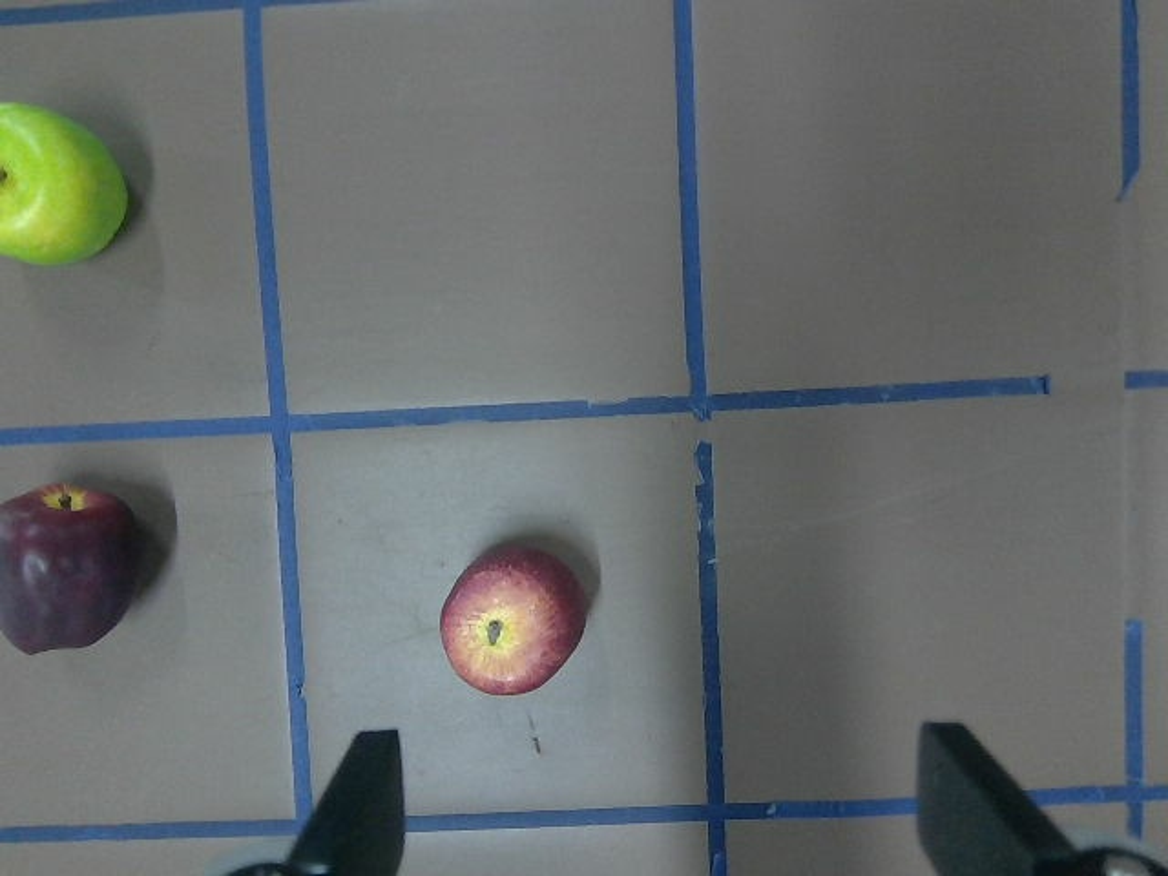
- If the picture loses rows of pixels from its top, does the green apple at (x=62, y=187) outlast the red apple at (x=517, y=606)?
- no
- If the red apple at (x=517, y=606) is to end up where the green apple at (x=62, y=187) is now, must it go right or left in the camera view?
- left
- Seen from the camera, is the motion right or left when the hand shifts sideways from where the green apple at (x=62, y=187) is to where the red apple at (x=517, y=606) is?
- right
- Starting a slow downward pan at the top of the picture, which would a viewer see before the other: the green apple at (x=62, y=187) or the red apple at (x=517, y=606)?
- the green apple
